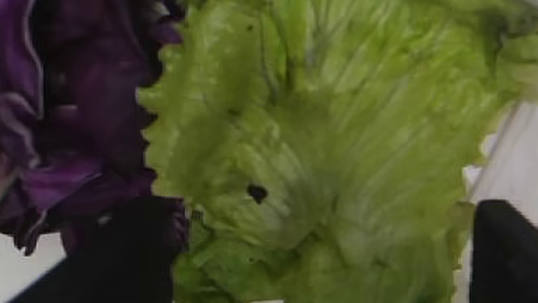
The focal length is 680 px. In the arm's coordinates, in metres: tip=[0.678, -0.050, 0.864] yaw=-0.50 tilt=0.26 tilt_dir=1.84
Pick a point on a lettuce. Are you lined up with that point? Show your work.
Lettuce: at (343, 69)
Where the gripper would land: (357, 154)
Offset right in the picture ≈ -0.005 m
Offset up in the picture ≈ 0.021 m
Picture right, in the arm's axes = (cos(yaw), sin(yaw)) = (cos(-0.50), sin(-0.50)) = (0.878, -0.479)
Picture up, in the arm's axes = (-sin(yaw), cos(yaw)) = (0.479, 0.878)
Move = offset right × picture right + offset up × picture up = -0.005 × (0.878, -0.479) + 0.021 × (0.479, 0.878) = (0.006, 0.021) m
Goal = tip + move = (0.678, -0.050) + (0.006, 0.021) = (0.684, -0.029) m
Length of the move = √(0.006² + 0.021²) = 0.022 m
Lined up (within 0.02 m)? 0.022 ≥ 0.02, so no
